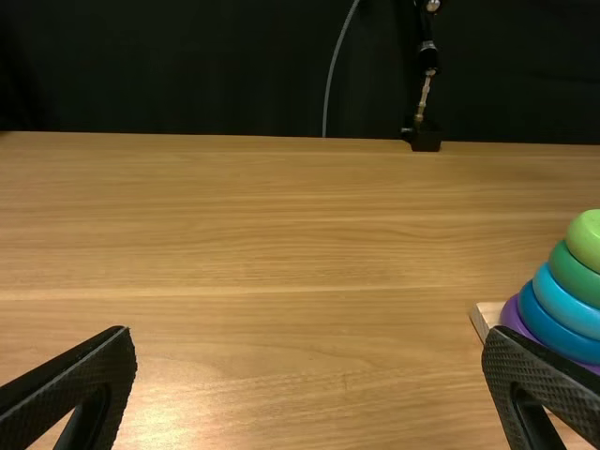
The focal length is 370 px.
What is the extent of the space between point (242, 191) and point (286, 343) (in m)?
0.228

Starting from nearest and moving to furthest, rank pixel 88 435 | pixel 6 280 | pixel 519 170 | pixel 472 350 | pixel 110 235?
pixel 88 435 < pixel 472 350 < pixel 6 280 < pixel 110 235 < pixel 519 170

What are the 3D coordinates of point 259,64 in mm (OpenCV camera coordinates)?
(-73, -266, 611)

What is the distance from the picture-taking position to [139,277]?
0.318 metres

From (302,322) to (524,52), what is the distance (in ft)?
2.205

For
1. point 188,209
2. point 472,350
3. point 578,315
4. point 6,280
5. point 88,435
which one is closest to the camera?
point 88,435

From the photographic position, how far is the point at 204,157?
0.522m

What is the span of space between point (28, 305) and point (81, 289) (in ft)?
0.121

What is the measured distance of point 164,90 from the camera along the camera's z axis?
0.618 meters

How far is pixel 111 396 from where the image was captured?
0.071m

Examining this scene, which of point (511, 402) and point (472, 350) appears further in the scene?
point (472, 350)

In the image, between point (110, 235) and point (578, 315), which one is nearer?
point (578, 315)

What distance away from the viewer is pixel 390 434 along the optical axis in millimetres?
220

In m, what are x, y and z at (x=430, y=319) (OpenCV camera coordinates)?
(0.104, 0.079, 0.299)

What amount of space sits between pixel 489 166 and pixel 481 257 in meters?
0.249

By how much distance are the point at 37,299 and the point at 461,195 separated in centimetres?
46.9

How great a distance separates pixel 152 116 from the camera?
0.640 metres

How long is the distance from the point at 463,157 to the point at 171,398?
1.754ft

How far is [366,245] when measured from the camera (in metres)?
0.376

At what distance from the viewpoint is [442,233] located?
1.320ft

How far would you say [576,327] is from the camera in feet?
0.702

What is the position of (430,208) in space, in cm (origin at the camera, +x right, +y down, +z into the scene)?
(15.5, -1.8, 44.5)
